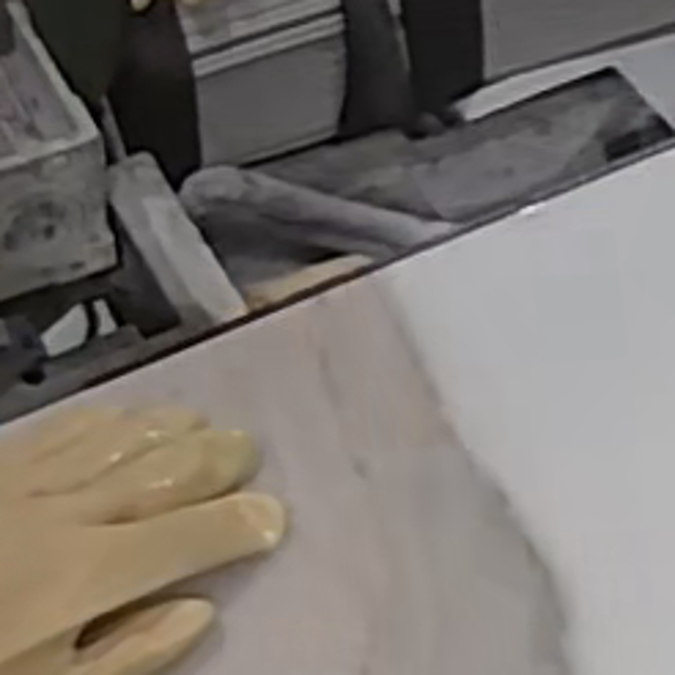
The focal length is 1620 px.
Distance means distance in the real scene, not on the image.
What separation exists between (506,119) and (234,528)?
728 millimetres

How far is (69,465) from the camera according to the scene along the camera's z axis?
2.092 feet

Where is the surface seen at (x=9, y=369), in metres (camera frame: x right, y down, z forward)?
(-0.152, 0.015, 0.743)

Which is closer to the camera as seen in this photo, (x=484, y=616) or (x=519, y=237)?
(x=484, y=616)

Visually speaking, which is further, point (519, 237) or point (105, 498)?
point (519, 237)

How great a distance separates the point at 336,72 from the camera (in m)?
1.022

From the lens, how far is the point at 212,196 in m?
0.794

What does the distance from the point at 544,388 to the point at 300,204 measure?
19.9 cm

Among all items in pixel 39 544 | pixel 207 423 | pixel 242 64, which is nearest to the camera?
pixel 39 544

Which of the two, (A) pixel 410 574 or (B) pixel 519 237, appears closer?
(A) pixel 410 574

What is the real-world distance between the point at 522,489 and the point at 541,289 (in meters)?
0.099

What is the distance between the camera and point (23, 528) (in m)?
0.605

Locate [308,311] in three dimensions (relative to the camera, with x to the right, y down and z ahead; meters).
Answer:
(-0.013, -0.011, 0.709)

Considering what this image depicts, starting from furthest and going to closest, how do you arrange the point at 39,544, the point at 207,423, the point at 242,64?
1. the point at 242,64
2. the point at 207,423
3. the point at 39,544

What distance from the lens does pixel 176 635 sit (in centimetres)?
60.6

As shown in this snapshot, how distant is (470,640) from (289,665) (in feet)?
0.226

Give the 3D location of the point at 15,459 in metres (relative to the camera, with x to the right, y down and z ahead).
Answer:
(-0.131, 0.050, 0.653)

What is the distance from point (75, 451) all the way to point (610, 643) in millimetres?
221

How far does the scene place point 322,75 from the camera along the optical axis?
1.019 meters

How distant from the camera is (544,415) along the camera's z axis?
671mm

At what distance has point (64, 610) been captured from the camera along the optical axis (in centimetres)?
57.2

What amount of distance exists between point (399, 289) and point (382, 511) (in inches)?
4.28

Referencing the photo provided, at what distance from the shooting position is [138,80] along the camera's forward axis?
1.000 m
